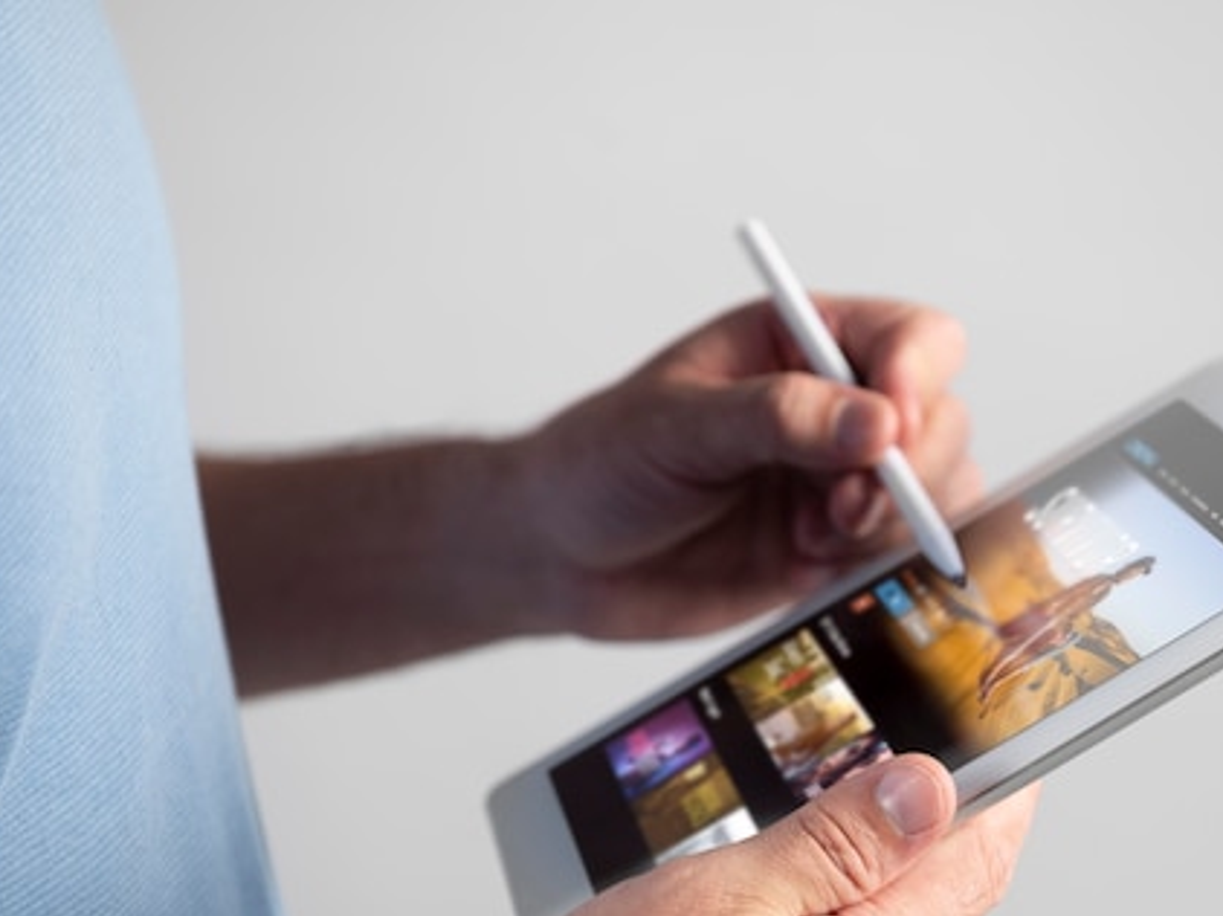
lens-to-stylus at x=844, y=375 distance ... 52.4 centimetres
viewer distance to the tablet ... 47.7 centimetres
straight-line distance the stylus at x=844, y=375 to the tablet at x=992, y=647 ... 8.7 centimetres
